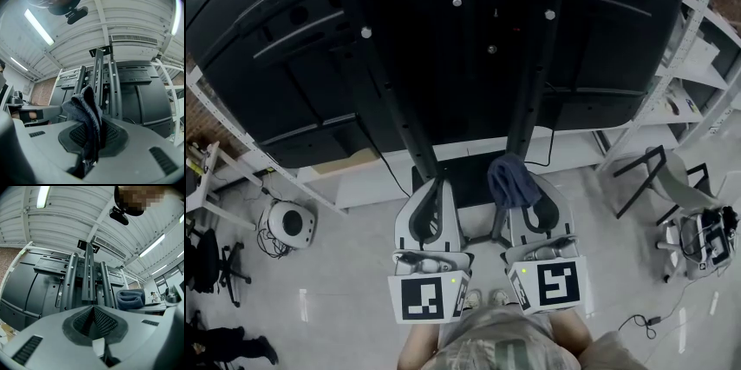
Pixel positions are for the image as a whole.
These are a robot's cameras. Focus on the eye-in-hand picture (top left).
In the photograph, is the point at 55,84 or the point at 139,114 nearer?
the point at 139,114

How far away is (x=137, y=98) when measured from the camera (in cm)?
27.4

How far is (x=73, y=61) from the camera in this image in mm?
1985

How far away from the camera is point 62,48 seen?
1.44m

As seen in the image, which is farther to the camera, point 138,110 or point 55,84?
point 55,84

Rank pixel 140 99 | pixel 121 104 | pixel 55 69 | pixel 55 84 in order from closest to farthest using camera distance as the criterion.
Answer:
pixel 121 104 < pixel 140 99 < pixel 55 84 < pixel 55 69

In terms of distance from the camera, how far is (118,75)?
0.25m

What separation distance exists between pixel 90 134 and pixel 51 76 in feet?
11.23

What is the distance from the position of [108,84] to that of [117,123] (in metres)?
0.26

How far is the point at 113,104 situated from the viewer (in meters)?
0.21

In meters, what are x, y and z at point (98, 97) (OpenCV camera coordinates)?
(0.033, 0.031, 0.282)

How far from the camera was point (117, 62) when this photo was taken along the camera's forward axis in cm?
49.6

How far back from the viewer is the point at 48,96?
211.2cm

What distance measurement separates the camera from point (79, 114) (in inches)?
3.34

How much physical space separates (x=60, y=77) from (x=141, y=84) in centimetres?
88.2

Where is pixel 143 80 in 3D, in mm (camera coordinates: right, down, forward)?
(282, -61, 221)
